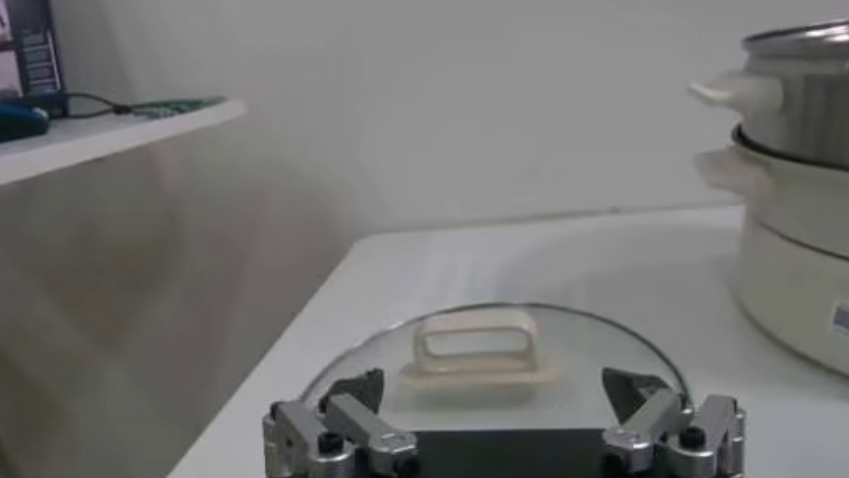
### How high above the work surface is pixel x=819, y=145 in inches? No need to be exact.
6in

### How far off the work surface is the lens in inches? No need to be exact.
10in

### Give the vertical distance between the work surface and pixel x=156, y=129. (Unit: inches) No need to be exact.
8in

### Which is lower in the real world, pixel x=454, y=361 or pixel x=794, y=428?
pixel x=794, y=428

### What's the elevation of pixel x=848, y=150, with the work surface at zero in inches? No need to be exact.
6in

